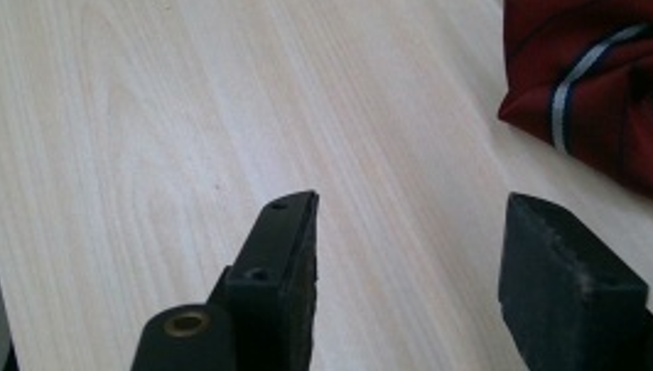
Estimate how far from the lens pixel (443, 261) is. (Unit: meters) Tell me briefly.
It's 0.175 m away.
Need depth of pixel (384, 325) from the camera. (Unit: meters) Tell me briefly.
The depth is 0.174 m.
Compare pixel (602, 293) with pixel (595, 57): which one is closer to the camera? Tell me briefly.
pixel (602, 293)
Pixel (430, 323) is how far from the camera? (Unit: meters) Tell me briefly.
That's 0.171 m.
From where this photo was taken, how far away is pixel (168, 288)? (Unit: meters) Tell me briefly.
Looks like 0.195 m.
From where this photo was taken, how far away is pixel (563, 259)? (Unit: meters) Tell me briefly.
The camera is 0.074 m from pixel (563, 259).
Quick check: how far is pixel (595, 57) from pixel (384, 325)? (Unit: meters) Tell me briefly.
Estimated: 0.106 m.
